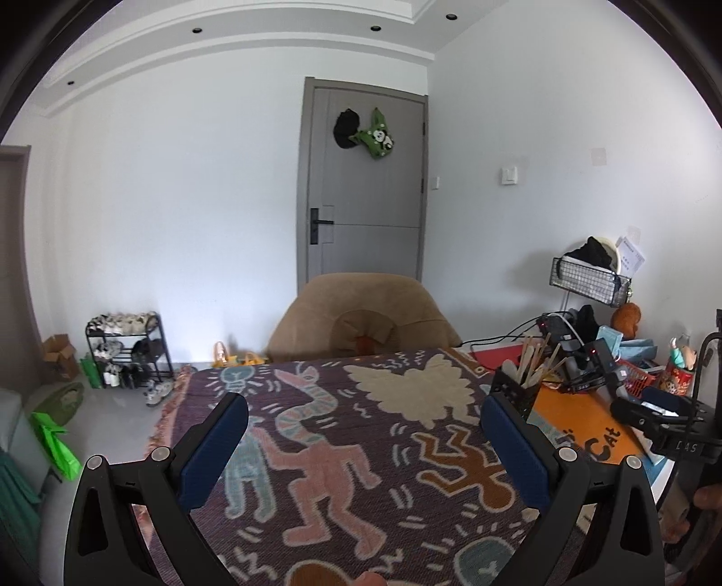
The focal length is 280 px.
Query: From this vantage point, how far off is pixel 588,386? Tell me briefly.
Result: Its depth is about 0.43 meters.
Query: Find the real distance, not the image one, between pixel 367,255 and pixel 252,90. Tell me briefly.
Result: Around 1.41 meters.
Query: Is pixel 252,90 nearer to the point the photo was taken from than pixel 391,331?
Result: No.
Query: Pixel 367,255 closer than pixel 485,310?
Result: No.
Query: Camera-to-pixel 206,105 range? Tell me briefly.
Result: The depth is 1.19 meters.
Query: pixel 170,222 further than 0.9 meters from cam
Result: Yes.
